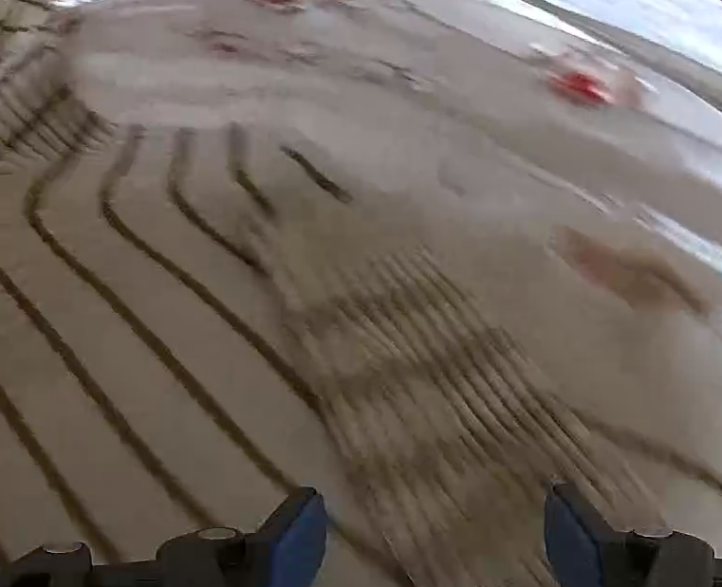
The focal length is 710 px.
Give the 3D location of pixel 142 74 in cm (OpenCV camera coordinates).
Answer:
(-12.0, -11.8, 36.0)

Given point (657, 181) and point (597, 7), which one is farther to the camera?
point (597, 7)

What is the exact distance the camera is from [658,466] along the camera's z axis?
20.5 centimetres

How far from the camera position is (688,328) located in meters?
0.25

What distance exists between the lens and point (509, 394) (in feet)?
0.75

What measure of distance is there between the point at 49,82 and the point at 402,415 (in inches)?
8.70

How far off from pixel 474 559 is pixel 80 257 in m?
0.17

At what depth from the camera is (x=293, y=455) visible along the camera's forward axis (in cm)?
19.7

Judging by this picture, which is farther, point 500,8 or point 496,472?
point 500,8

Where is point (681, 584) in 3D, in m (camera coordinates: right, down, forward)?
(0.038, 0.035, 0.073)

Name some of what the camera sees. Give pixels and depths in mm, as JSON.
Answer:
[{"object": "folded sleeve", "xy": [438, 397], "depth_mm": 222}]

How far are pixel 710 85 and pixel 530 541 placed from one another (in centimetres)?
48.7

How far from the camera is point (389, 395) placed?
0.22m

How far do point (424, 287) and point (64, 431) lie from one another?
0.468 feet

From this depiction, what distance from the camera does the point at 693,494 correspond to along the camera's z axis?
0.20 m

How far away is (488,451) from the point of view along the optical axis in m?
0.20

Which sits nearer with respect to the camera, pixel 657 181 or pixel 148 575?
pixel 148 575

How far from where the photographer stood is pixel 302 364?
0.22 meters
